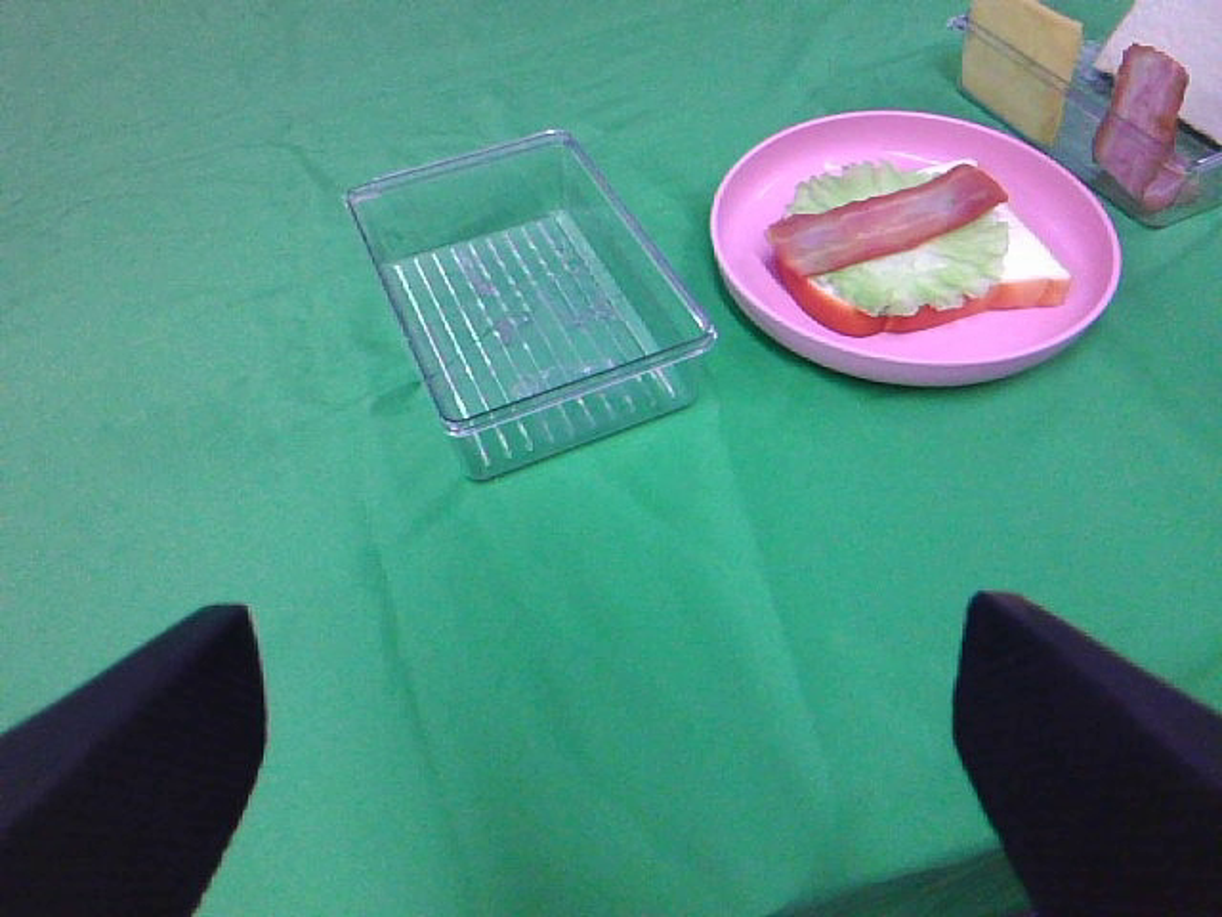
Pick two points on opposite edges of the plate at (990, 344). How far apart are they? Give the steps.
Actual size: about 20.5 cm
Opposite edges: (715, 248), (1119, 248)
Size in pixels = 1119 - 715 = 404 px
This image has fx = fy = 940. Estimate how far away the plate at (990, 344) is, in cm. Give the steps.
Distance = focal length * actual size / size in pixels = 940 * 20.5 / 404 = 47.7 cm
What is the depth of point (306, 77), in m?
0.681
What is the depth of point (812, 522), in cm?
42.2
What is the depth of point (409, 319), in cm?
51.1
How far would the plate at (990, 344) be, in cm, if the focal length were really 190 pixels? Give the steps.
Distance = focal length * actual size / size in pixels = 190 * 20.5 / 404 = 9.6 cm
